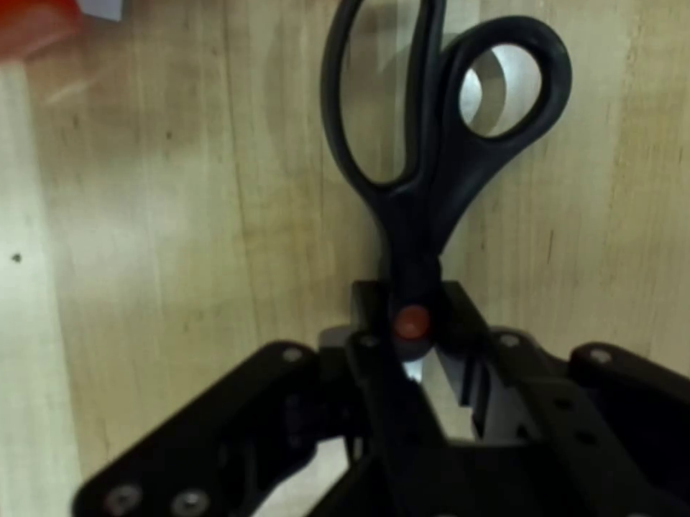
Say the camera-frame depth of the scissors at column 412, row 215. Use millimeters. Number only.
153
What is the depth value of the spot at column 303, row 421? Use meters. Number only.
0.12
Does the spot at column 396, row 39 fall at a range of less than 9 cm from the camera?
Nope
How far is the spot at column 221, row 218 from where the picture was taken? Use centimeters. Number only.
17
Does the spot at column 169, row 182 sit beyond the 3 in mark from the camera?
Yep
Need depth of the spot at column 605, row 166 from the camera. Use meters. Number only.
0.19
